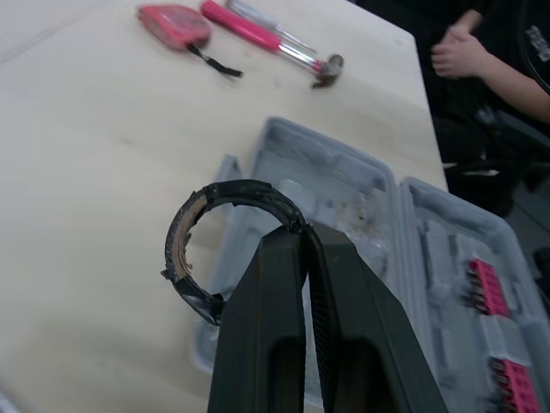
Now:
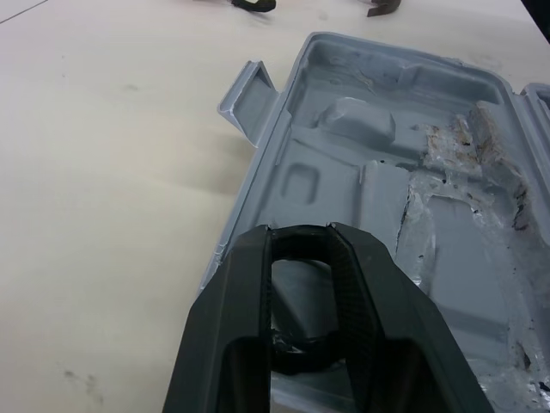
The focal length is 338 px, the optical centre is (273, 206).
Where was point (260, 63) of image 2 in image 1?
[235, 158]
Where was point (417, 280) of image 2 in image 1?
hidden
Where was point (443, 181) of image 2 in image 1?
hidden
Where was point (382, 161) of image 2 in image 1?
hidden
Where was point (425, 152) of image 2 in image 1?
[335, 225]
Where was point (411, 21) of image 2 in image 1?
[342, 99]
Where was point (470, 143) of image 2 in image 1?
[364, 218]
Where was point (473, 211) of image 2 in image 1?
hidden
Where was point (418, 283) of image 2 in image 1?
hidden
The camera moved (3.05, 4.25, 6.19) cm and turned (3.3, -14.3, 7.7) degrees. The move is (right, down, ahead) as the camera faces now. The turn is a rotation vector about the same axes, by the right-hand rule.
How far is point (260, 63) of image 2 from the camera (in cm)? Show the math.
Same point in image 1: (235, 158)
Lens distortion: small
Corrected for the turn = (235, 158) rotated by (-3.3, 14.3, -7.7) degrees = (315, 178)
Parallax in y = 178 - 63 = 115 px
Pixels from centre = 178 - 206 = -28 px
Depth = (focal length × move down - pixels from centre × move ahead) / parallax = (338 × 4.25 - (-28) × 6.19) / 115 = (1436.5 - (-173.32)) / 115 = 1609.82 / 115 = 14.0 cm
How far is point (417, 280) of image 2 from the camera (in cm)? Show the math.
Same point in image 1: hidden, so can't triangulate
Depth by eye ≈ 10.7 cm
